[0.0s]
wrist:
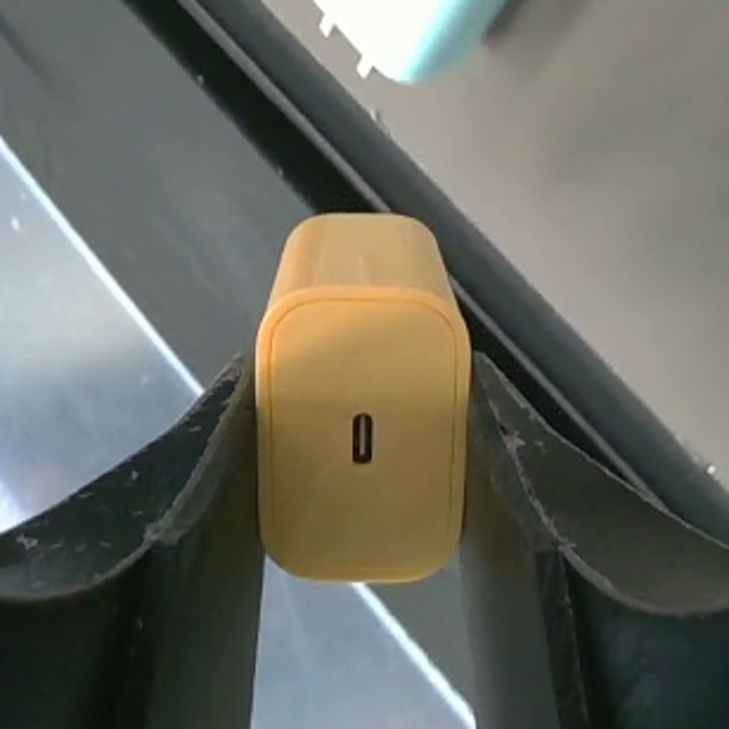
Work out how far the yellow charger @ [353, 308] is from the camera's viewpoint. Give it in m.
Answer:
It's roughly 0.116 m from the lens.
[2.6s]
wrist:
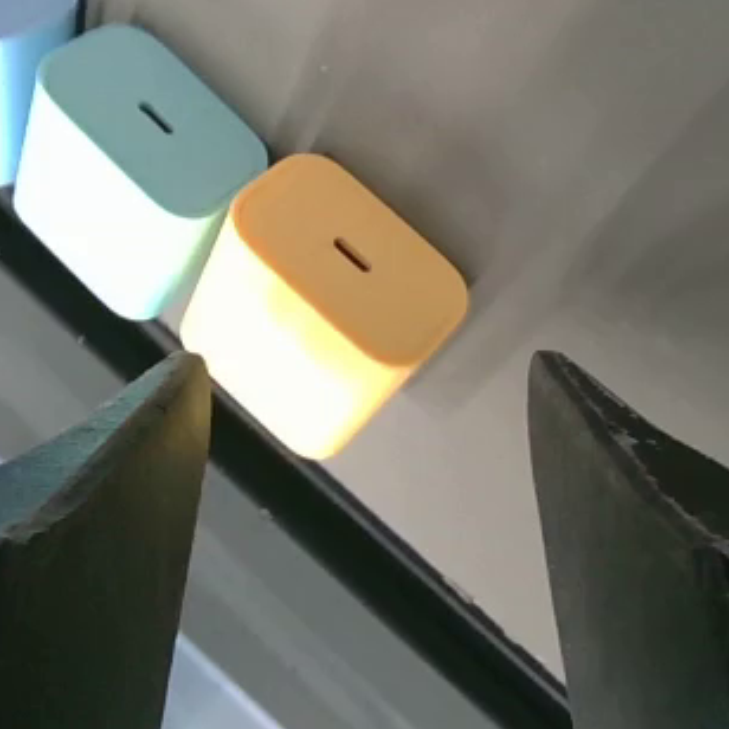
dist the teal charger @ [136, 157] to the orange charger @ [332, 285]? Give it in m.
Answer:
Around 0.043 m.
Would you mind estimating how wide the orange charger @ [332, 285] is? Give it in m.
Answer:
Close to 0.041 m.
